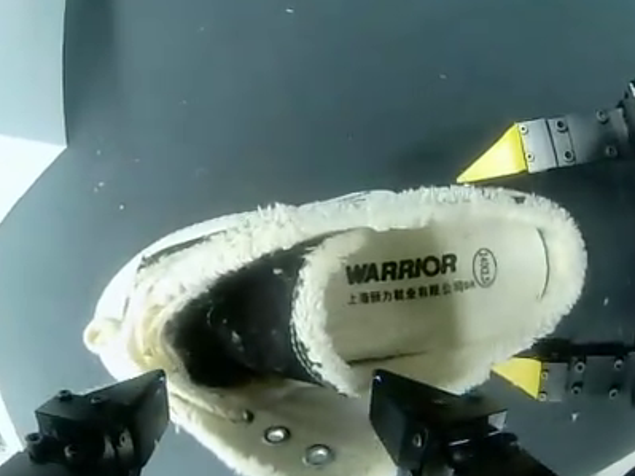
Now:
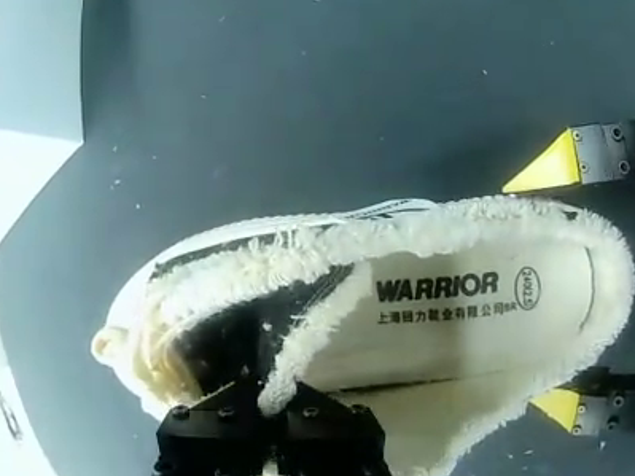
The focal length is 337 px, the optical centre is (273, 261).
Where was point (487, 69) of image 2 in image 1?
[448, 71]
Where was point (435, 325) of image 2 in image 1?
[400, 304]
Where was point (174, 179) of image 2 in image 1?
[155, 180]
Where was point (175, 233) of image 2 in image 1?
[158, 230]
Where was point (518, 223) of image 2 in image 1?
[468, 206]
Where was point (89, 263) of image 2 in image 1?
[73, 264]
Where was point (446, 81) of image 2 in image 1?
[409, 84]
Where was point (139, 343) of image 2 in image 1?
[132, 328]
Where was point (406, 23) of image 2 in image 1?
[373, 30]
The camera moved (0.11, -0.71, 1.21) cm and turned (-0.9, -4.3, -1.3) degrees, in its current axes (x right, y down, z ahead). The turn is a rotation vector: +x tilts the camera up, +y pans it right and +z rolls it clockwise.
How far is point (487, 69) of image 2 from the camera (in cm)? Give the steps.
Match in image 1: (448, 71)
Lens distortion: too large to triangulate
Estimated depth ≈ 12.1 cm
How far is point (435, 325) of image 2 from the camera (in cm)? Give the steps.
Match in image 1: (400, 304)
Lens distortion: too large to triangulate
Estimated depth ≈ 13.0 cm
